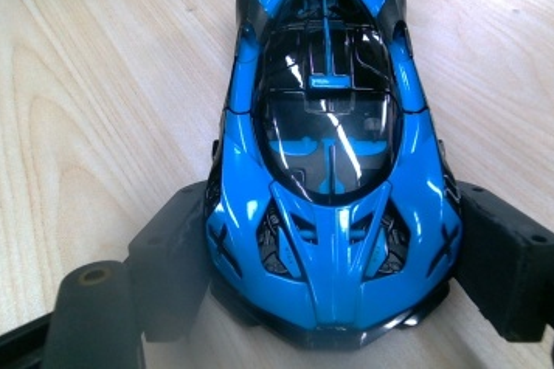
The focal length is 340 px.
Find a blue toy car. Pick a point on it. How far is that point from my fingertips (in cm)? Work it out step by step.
Where the fingertips would meet: pixel (324, 202), depth ≈ 11.2 cm
Blue toy car: pixel (332, 197), depth ≈ 8.9 cm
Forward = object depth − fingertip depth = 8.9 − 11.2 = -2.3 cm
Right of the fingertips ≈ 0.0 cm
Down from the fingertips ≈ -0.3 cm
Total distance = √(forward² + right² + down²) = √((-2.3)² + 0.0² + (-0.3)²) = 2.3 cm
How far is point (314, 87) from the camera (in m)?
0.095
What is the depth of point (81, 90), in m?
0.143
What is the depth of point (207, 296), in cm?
9.8
